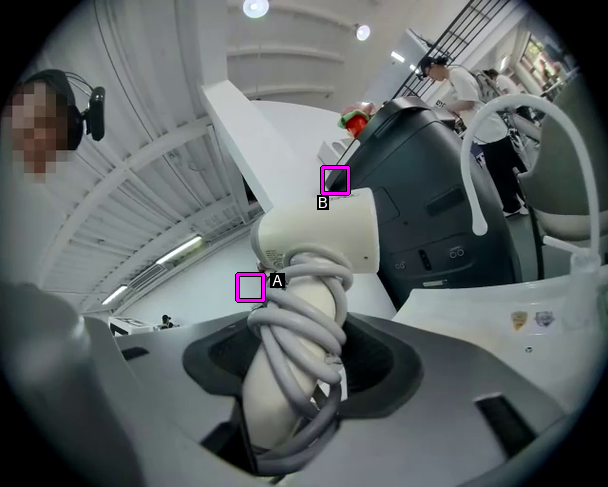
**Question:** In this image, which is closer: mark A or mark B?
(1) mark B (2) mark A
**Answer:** 1

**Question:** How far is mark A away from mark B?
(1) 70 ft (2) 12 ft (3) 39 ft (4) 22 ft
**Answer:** 2

